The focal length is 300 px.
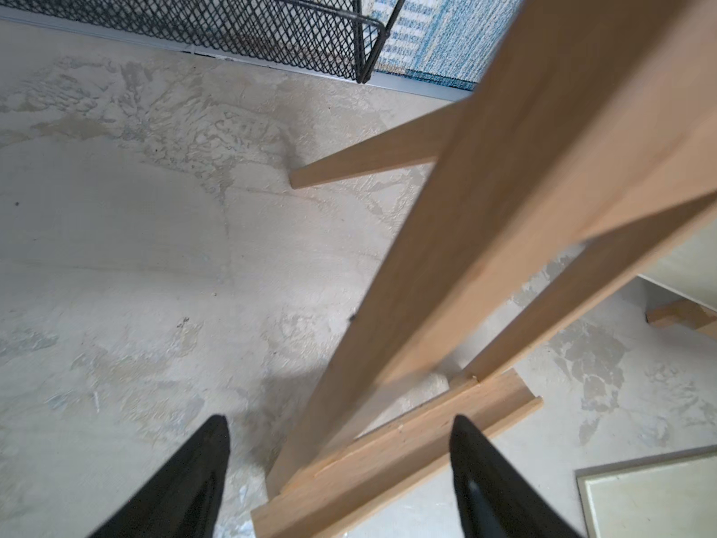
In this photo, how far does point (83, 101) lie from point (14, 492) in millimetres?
244

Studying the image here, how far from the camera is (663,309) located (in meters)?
0.35

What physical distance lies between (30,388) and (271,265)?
157mm

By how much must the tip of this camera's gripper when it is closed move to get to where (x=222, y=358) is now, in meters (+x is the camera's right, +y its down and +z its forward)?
(-0.090, 0.010, 0.110)

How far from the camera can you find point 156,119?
0.23m

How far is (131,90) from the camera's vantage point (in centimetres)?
23.1

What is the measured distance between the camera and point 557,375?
0.983ft

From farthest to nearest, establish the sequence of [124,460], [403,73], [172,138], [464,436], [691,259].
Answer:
1. [403,73]
2. [691,259]
3. [172,138]
4. [124,460]
5. [464,436]

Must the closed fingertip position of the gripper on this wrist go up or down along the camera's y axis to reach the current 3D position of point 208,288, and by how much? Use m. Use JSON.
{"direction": "up", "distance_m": 0.035}

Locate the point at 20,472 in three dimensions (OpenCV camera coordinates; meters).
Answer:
(-0.188, 0.107, 0.159)

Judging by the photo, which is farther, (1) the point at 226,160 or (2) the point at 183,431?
(1) the point at 226,160

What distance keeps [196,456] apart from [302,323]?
0.16 m

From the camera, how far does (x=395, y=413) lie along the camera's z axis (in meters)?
0.24

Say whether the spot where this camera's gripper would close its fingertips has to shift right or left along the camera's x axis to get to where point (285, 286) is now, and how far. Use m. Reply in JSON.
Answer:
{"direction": "left", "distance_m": 0.053}

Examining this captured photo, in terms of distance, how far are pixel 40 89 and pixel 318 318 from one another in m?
0.26

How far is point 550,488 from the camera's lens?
267 millimetres

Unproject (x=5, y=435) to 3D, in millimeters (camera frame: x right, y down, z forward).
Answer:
(-199, 88, 160)

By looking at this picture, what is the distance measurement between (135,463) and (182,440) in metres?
0.03

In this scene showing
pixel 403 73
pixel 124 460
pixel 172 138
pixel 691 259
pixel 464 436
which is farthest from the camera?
pixel 403 73

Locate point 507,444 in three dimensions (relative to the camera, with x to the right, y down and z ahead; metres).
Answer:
(0.124, 0.137, 0.263)

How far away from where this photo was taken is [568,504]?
0.881 ft

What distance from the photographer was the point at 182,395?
7.62 inches

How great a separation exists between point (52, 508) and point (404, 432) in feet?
0.66

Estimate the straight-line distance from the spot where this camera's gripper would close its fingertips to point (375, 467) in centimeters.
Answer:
9.6

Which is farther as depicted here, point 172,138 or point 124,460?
point 172,138

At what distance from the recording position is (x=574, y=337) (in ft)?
1.05

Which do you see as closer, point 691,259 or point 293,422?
point 293,422
